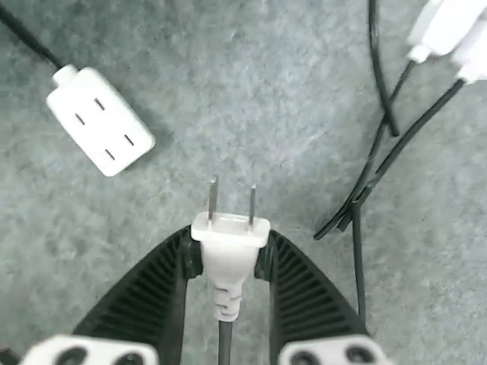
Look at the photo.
What is the Euclidean distance between the grey table seen at (251, 99) and the white two-prong plug seen at (228, 228)? No need to be exact.
Roughly 11 centimeters in a straight line.
Ignore everything else; how wide is the white outlet block seen at (99, 122)? No need to be exact.
Looks like 3 centimeters.
Could you tell me how long the white outlet block seen at (99, 122) is in the real world? No need to be exact.
Best guess, 6 centimeters.
